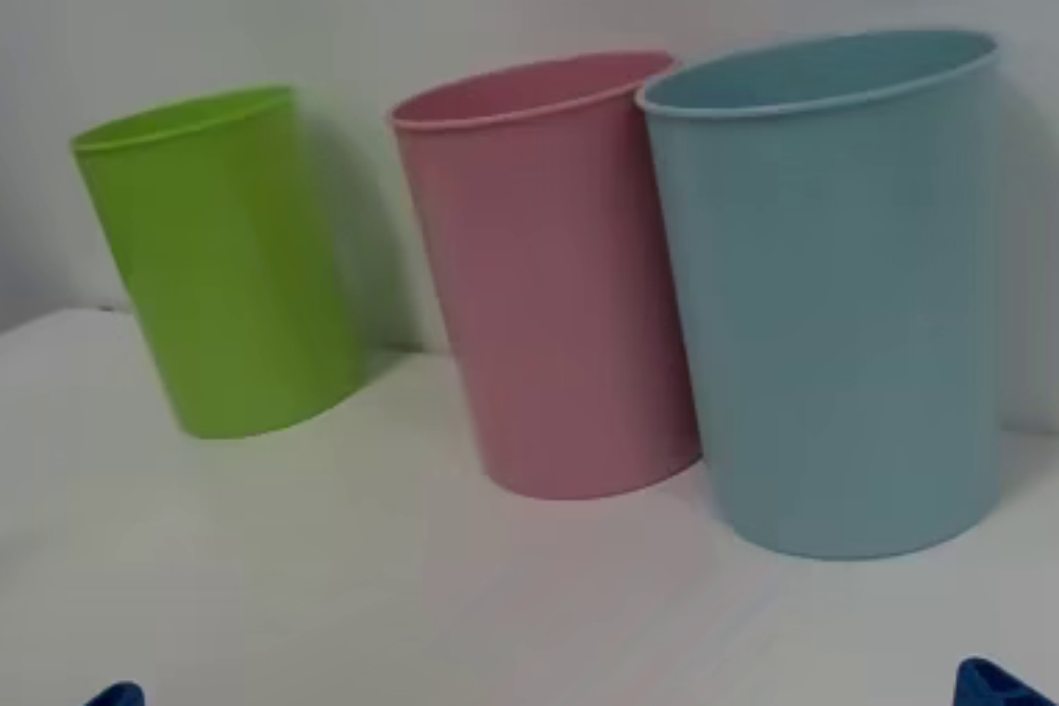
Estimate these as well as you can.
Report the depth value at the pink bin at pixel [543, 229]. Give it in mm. about 526 millimeters
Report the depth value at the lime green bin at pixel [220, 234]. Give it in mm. about 705 millimeters
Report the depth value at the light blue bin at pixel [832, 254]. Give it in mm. about 436 millimeters
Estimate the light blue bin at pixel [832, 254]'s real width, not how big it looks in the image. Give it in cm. about 13.5 centimeters
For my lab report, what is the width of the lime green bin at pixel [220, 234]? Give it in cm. about 13.6 centimeters
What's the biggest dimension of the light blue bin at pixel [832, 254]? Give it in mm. about 249 millimeters
